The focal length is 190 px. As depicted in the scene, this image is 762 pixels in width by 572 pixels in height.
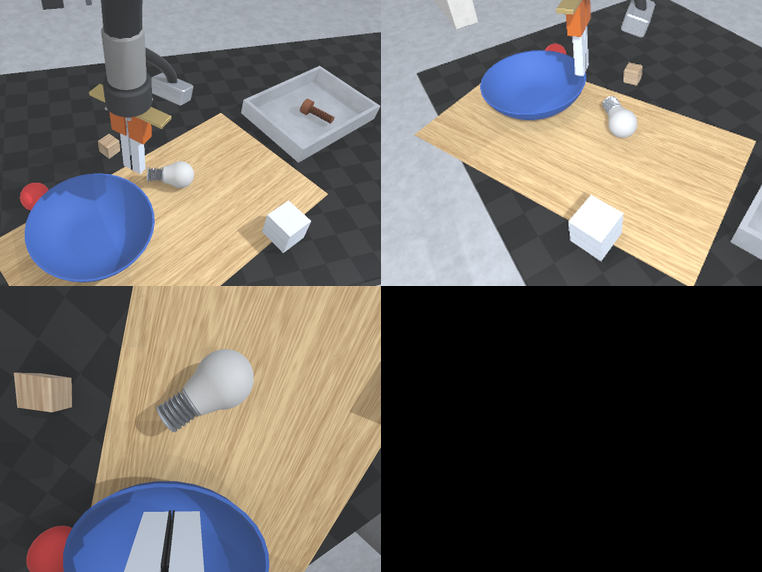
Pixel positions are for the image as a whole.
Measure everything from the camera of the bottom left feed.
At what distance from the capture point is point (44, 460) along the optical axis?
182 millimetres

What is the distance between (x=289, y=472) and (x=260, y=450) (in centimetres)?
4.0

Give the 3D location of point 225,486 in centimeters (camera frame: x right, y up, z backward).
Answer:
(3.6, -5.8, -19.1)

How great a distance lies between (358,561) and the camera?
1.40 m

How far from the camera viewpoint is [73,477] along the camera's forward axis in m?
0.19

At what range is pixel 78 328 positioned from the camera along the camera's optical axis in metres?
0.15

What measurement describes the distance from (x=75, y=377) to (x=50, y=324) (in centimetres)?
4.3

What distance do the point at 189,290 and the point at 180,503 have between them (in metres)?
0.19

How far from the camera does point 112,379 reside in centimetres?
16.2

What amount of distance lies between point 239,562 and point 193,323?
0.23 meters

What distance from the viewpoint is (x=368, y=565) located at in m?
1.41

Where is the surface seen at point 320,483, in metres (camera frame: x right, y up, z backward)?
(0.133, -0.057, -0.191)

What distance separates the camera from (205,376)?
4.94 inches

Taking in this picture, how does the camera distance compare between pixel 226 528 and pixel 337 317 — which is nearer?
pixel 337 317

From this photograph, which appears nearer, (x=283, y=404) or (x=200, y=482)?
(x=283, y=404)

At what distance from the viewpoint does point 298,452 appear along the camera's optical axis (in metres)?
0.18

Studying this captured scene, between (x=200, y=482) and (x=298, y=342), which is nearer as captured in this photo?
(x=298, y=342)
